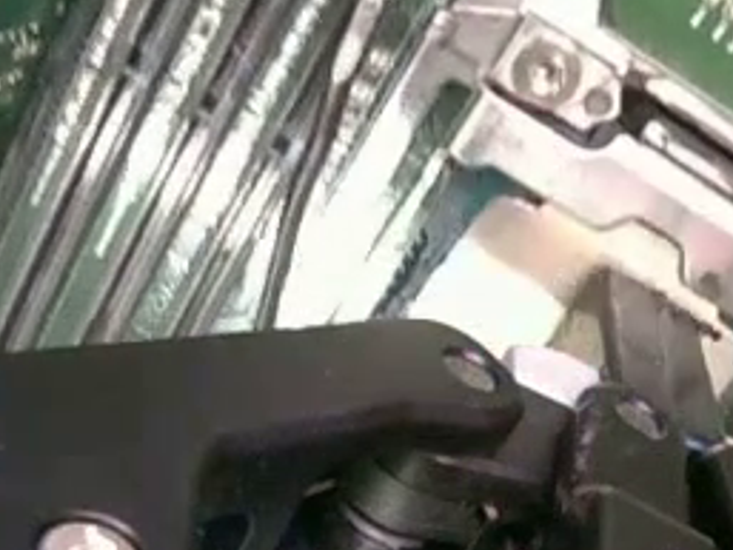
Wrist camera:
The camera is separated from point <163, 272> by 0.166 m.
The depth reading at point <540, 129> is 0.147 m.
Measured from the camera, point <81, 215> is 0.164 m away.
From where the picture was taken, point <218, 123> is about 0.157 m away.
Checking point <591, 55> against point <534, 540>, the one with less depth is point <534, 540>.
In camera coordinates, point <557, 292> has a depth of 0.154 m.
